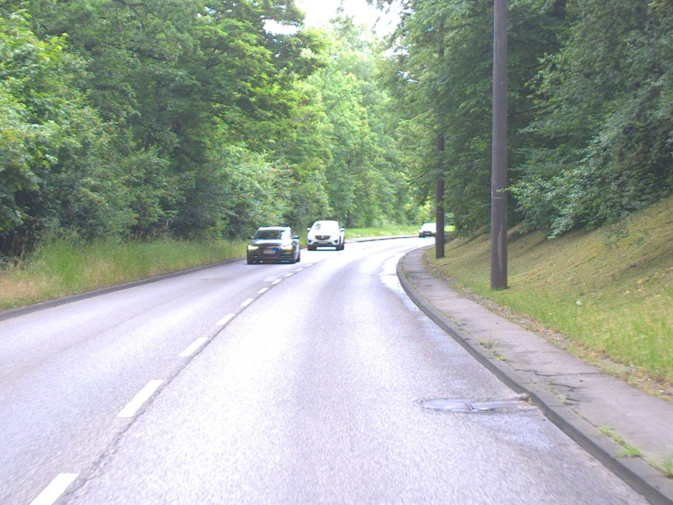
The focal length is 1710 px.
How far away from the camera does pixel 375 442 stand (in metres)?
12.2

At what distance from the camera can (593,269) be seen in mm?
31795

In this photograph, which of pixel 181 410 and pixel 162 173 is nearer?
pixel 181 410

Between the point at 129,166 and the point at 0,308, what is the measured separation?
2263 centimetres

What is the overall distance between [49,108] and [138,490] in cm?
2528

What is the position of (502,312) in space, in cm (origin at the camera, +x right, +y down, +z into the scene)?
(268, 97, 2786)

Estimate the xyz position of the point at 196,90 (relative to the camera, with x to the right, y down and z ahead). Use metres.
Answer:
(-5.28, -6.08, 64.77)

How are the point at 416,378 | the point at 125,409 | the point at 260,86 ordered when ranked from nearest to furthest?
1. the point at 125,409
2. the point at 416,378
3. the point at 260,86

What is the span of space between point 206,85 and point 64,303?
32.3m

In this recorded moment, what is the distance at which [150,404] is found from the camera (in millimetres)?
14444

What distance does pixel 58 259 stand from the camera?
113 feet

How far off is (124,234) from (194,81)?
12.2 metres

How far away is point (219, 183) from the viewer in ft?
221

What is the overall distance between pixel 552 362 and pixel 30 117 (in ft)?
47.5

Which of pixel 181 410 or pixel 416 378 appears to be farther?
pixel 416 378

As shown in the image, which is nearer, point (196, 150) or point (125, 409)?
point (125, 409)

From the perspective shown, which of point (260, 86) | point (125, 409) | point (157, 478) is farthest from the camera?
point (260, 86)

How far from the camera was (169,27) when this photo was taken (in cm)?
4620

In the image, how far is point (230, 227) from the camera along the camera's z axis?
73.5 m

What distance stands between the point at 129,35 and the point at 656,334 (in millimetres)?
32290

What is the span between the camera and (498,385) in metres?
16.7

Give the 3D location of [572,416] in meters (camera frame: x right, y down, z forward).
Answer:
(1.81, 1.25, 13.19)

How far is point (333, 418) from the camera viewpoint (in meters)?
13.7
